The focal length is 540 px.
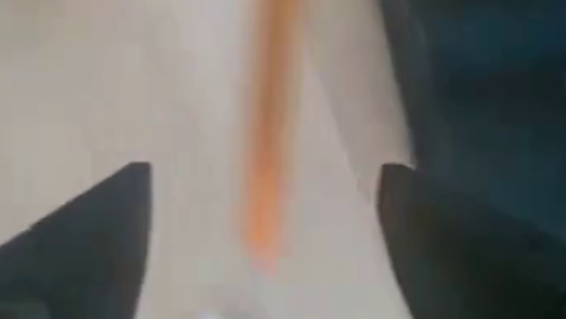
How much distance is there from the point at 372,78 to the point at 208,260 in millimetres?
128

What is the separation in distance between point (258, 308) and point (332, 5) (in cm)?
17.3

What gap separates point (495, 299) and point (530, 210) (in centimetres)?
21.0

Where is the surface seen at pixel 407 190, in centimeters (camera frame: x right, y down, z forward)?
(2.1, 0.5, 9.6)

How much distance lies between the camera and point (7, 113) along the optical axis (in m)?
0.280

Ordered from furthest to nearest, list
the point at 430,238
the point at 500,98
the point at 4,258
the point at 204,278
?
the point at 500,98 → the point at 204,278 → the point at 430,238 → the point at 4,258

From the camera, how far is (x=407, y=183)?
0.097m

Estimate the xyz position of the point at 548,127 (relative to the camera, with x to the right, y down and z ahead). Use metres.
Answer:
(0.131, -0.017, 0.281)

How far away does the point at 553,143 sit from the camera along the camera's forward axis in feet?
0.912

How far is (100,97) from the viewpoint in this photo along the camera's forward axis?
28.5cm

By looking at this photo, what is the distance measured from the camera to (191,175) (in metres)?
0.270

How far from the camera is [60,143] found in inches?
10.80

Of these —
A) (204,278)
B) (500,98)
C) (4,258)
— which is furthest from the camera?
(500,98)

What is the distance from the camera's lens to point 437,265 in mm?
88

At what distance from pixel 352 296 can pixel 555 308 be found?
19.2 centimetres

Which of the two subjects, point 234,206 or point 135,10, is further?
point 135,10

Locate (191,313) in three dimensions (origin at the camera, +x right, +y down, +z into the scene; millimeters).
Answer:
(-42, 68, 245)

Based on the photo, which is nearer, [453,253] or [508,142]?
[453,253]

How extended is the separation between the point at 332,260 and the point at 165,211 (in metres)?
0.083

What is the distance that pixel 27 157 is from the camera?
271 mm

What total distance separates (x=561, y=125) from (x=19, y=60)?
29.4 cm

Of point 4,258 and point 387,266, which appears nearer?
point 4,258

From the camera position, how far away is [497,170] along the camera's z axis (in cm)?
27.2
